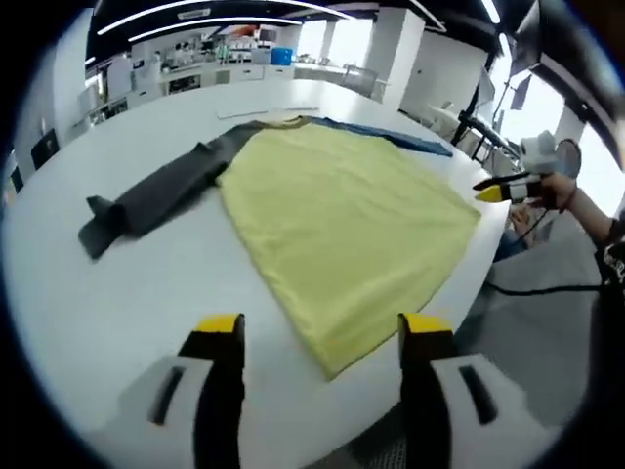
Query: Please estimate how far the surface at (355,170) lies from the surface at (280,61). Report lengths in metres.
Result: 2.574m.
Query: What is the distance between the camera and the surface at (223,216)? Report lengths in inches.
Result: 8.6in.
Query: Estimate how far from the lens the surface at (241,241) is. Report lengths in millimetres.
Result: 199mm.
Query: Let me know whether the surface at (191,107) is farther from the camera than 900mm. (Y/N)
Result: N.
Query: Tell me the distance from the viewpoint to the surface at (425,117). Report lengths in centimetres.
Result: 241.8cm.
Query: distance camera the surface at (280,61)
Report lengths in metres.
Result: 1.842m.
